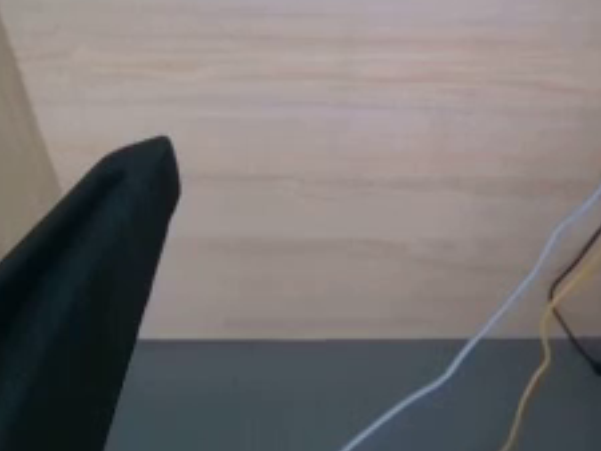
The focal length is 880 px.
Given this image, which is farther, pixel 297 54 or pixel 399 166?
pixel 399 166

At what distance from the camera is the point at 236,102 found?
3.173 ft

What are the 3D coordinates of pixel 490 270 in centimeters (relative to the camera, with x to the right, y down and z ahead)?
(24.6, 5.9, 113.4)

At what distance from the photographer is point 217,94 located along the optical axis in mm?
960

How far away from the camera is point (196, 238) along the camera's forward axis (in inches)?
44.48

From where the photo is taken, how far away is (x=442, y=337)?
1.237 m

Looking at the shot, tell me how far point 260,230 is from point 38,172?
0.834 feet

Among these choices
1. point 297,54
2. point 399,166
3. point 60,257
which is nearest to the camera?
point 60,257

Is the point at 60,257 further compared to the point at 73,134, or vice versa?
the point at 73,134

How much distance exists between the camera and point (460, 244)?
1.100m

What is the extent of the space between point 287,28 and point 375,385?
1.722ft

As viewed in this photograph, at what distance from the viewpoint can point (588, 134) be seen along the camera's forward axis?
955 millimetres

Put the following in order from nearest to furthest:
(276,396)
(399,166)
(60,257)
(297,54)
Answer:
(60,257)
(297,54)
(399,166)
(276,396)

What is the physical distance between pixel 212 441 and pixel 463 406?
0.322 metres

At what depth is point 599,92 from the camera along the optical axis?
91.2 cm

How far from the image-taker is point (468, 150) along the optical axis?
98.9 centimetres

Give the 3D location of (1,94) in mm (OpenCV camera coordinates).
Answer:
(-278, -126, 918)

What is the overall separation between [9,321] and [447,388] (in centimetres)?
113.1

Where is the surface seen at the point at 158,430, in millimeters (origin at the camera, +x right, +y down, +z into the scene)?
(-171, 259, 1194)

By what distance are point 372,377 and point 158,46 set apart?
0.534 m

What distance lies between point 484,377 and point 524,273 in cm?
16.1

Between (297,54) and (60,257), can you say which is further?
(297,54)

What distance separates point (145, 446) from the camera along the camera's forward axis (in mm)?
1183
